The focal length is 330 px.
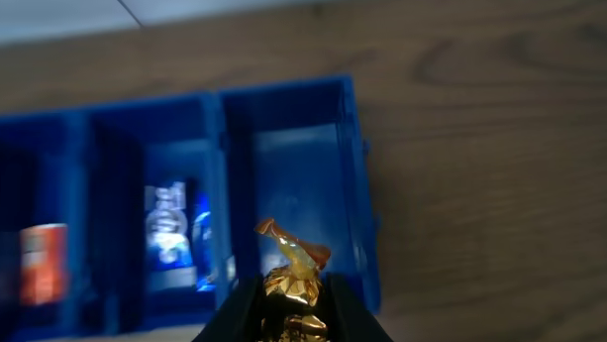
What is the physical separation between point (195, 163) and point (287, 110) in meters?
0.104

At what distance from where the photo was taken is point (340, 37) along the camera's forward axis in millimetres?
330

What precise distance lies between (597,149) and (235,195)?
0.327 meters

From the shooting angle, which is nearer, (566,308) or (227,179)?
(227,179)

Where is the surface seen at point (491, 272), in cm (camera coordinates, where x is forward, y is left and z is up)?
(27.8, -16.2, -8.7)

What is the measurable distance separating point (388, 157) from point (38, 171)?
12.91 inches

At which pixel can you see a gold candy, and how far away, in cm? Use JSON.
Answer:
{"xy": [289, 289], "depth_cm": 8.2}

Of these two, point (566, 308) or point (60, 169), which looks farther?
point (60, 169)

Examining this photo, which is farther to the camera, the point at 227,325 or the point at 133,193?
the point at 133,193

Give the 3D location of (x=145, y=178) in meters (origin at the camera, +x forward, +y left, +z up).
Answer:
(0.298, 0.147, -0.007)

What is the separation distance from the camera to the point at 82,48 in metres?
0.337

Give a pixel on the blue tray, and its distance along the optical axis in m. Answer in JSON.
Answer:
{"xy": [356, 171], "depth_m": 0.216}

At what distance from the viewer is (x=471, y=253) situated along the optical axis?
28.2 centimetres

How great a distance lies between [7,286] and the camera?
10.04 inches

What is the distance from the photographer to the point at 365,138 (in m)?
0.307

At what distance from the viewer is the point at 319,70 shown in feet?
1.060

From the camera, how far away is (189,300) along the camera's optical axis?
26.7 centimetres

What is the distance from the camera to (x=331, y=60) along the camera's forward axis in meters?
0.325

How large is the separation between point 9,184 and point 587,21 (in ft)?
1.822
